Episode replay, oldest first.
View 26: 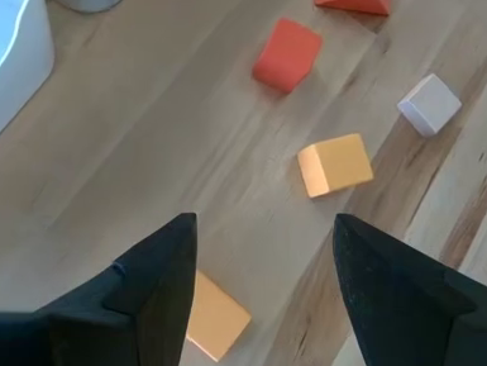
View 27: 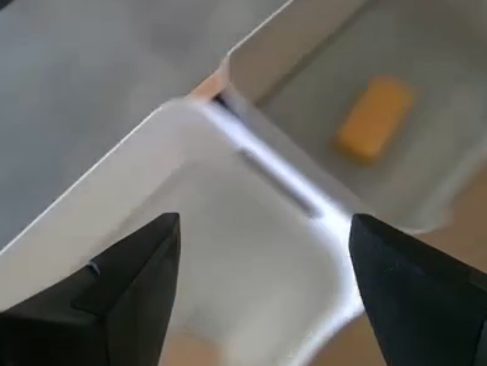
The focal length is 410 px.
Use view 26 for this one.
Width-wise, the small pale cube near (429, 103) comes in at 1.4 inches.
